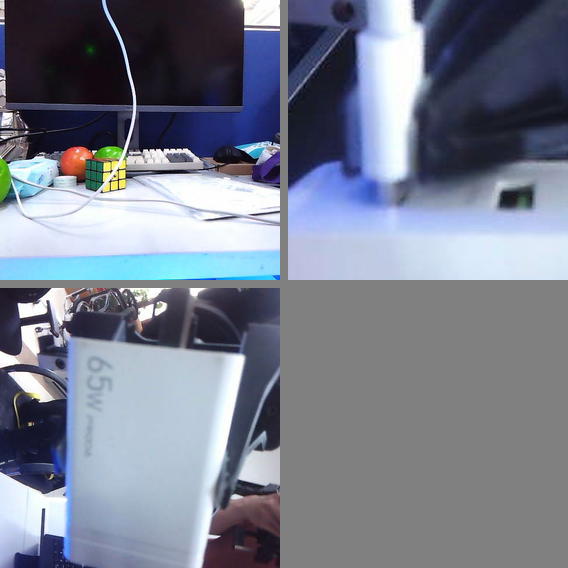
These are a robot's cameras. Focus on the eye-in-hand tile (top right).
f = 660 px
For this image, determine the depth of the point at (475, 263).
0.072 m.
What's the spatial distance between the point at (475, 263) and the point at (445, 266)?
0.003 m.
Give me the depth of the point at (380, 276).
0.074 m.
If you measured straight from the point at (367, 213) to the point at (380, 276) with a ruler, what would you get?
0.007 m.
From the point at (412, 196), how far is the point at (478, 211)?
0.010 m.
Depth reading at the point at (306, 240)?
0.075 m.
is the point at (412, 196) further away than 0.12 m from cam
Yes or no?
No.
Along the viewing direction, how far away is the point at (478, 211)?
0.074 m.
